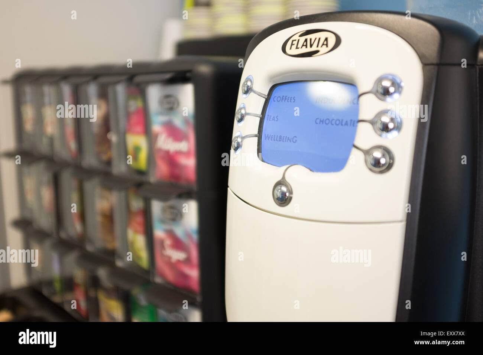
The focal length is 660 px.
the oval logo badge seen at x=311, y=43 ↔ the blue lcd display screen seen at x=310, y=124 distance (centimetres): 8.0
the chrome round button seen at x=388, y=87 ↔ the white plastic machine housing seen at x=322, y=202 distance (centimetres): 12.1
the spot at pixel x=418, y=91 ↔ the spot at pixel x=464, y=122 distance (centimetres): 5.9
